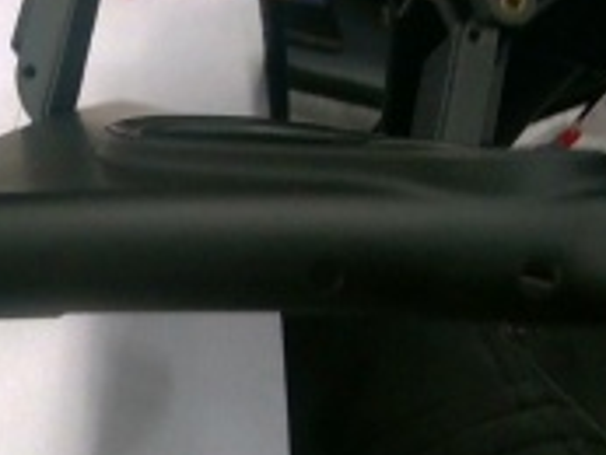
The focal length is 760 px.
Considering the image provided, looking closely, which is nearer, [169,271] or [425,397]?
[169,271]

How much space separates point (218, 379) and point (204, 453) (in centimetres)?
2.7

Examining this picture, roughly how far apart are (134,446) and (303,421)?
6.0 centimetres

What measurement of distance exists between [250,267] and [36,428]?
0.159m

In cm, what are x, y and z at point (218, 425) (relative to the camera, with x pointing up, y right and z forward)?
(-6.2, -2.6, 23.5)

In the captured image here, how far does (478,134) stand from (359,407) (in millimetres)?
127

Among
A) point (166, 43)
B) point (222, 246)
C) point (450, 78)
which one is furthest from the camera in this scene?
point (166, 43)

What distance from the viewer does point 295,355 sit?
0.888 ft

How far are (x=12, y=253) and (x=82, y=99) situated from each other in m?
0.255

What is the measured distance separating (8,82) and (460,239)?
0.273 meters

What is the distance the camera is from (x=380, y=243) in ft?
0.259

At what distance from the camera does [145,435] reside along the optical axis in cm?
22.2

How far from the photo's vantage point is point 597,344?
0.100 meters

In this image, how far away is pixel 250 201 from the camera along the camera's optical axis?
7.9 centimetres

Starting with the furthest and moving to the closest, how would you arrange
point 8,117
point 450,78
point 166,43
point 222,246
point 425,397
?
point 166,43 → point 8,117 → point 425,397 → point 450,78 → point 222,246

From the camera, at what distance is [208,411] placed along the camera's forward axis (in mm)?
236

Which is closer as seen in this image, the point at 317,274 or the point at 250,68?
the point at 317,274

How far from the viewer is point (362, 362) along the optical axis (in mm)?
272

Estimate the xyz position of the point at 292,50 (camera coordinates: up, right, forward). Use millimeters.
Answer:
(188, -14, 827)

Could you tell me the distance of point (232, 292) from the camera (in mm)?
79

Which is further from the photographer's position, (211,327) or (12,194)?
(211,327)

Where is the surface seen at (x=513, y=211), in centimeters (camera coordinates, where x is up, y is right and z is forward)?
(0.1, 2.0, 8.1)

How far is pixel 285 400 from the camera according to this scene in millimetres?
251
